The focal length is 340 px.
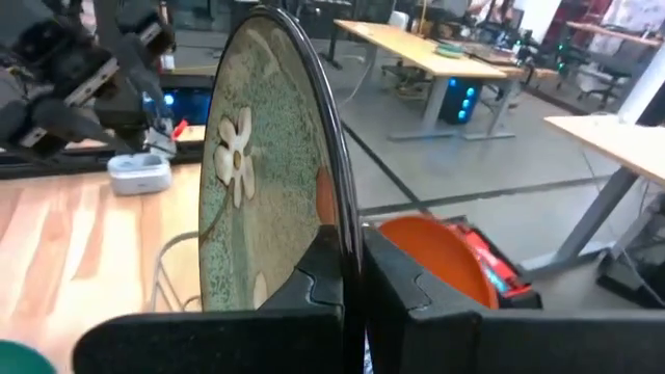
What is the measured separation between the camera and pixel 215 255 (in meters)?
0.225

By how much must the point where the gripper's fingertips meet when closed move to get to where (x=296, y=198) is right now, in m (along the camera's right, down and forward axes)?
(-0.025, -0.013, 0.030)

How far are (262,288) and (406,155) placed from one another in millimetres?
2744

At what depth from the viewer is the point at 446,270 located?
1.175 ft

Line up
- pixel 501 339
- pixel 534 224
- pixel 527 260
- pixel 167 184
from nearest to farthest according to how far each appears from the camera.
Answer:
pixel 501 339 → pixel 167 184 → pixel 527 260 → pixel 534 224

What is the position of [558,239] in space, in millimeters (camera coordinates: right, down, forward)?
(1426, 344, 2111)

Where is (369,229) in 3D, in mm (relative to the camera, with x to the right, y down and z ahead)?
(11, 14, 104)

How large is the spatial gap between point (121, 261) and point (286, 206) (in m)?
0.477

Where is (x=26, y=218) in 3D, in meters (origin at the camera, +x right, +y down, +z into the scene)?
(-0.500, 0.056, 0.548)

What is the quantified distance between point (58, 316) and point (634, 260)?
2.321m

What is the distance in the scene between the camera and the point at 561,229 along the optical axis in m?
2.204

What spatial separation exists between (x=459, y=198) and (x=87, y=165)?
2186 mm

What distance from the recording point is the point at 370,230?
0.337 feet

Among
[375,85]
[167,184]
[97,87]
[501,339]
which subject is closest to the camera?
[501,339]

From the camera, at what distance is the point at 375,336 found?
8.0cm

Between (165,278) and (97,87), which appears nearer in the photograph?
(97,87)

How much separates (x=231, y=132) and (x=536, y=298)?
50.79 inches

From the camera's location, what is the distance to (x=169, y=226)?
58.0cm

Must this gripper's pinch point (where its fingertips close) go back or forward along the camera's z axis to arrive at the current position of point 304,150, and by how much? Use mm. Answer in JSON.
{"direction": "forward", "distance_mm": 22}

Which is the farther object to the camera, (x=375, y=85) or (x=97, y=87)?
(x=375, y=85)

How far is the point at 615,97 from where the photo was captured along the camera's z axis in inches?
175.18

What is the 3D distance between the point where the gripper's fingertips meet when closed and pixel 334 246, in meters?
0.024

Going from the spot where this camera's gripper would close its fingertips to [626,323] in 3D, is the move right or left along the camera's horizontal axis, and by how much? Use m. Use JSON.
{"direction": "right", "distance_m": 0.021}

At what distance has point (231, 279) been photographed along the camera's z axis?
0.668 feet

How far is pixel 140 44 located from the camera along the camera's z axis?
1.080ft

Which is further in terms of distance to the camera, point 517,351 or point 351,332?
point 351,332

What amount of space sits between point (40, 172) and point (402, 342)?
0.807 metres
